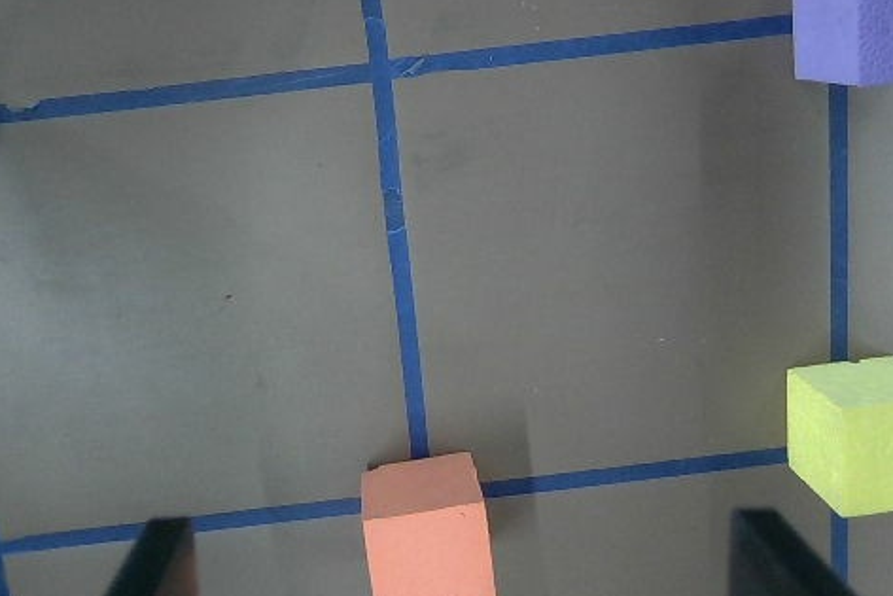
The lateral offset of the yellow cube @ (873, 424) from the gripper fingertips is 22.5 cm right.
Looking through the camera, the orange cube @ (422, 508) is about 44.0 cm away.
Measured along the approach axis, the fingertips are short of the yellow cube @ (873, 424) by 26.7 cm.
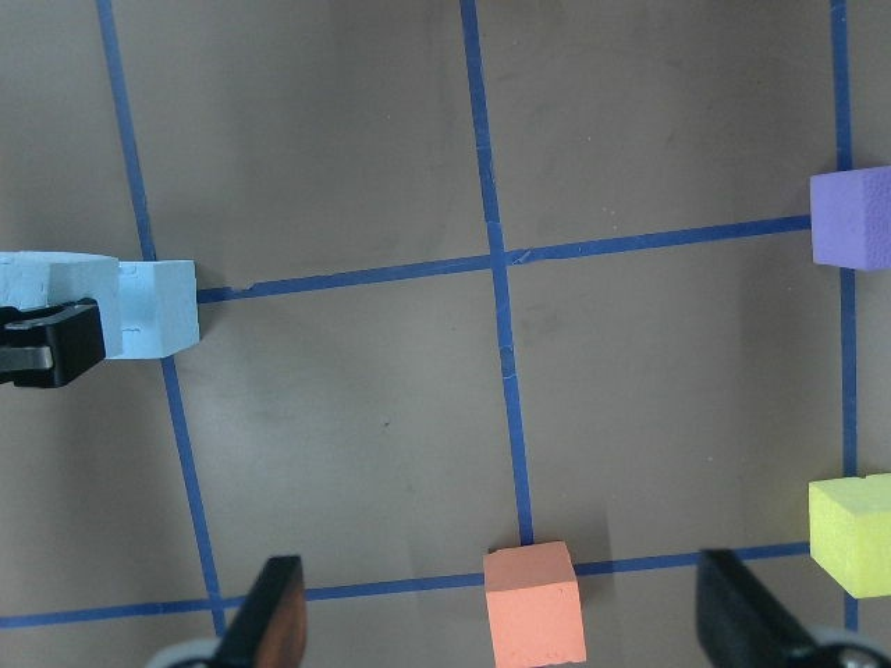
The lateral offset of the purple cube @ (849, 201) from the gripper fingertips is 23.1 cm right.
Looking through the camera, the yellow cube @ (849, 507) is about 42.6 cm away.
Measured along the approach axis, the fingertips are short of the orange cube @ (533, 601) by 25.6 cm.
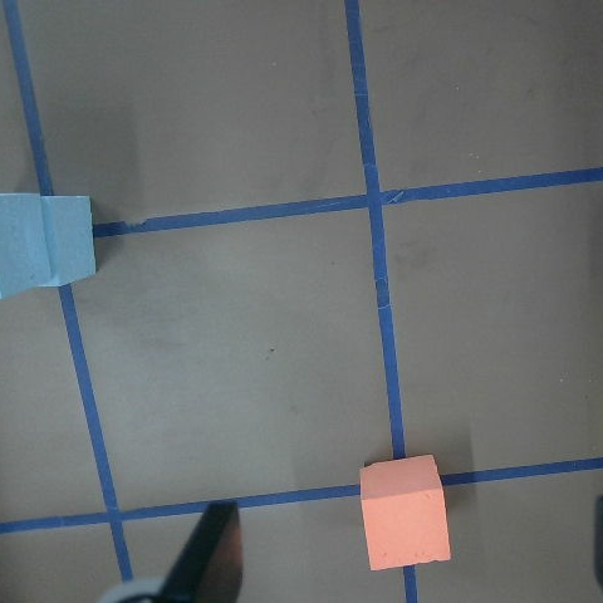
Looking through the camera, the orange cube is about 43.3 cm away.
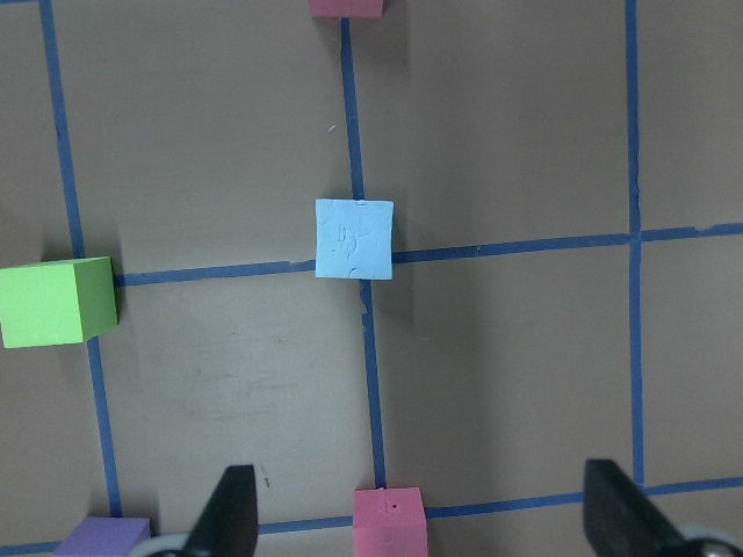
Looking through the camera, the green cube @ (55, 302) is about 40.7 cm away.
